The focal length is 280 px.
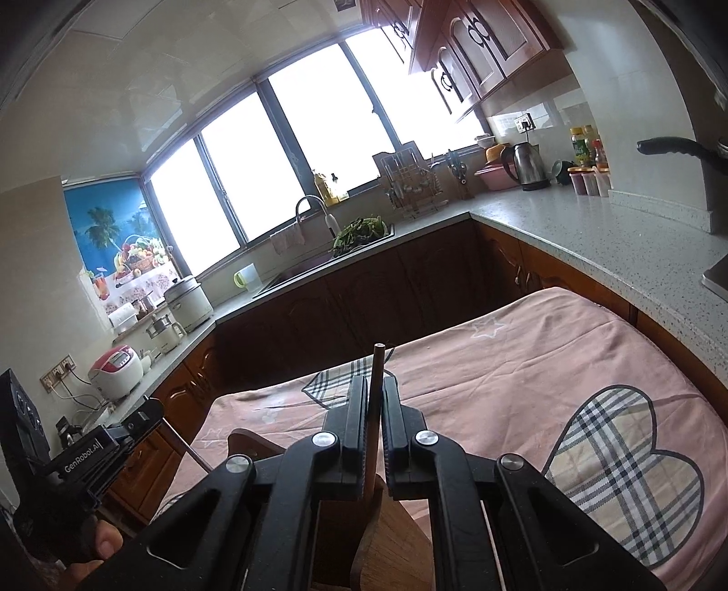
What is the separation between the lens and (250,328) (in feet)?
4.63

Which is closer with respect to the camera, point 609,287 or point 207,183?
point 609,287

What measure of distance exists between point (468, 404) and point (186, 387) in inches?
49.86

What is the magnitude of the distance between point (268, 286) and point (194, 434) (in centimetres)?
92.2

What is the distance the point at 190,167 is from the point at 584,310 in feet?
8.48

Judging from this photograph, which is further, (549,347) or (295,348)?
(295,348)

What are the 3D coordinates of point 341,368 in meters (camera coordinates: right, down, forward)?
(-0.055, 0.106, 0.520)

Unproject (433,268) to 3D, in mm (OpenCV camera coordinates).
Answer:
(284, -191, 1217)

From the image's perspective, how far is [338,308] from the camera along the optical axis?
1.33 m

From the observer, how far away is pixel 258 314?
1.38 metres

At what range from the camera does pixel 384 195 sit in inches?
63.14

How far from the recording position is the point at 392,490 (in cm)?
6.5

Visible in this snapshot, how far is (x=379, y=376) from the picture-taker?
4.19 inches

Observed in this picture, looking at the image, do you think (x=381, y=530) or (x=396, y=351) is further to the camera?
(x=396, y=351)

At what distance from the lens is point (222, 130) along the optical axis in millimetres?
1635

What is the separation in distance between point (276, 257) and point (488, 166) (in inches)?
57.49

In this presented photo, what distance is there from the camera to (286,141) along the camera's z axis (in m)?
1.67

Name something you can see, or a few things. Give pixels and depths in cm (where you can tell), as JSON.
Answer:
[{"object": "grey L-shaped counter", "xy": [591, 227], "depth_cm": 46.1}, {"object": "black pan handle", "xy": [673, 148]}]
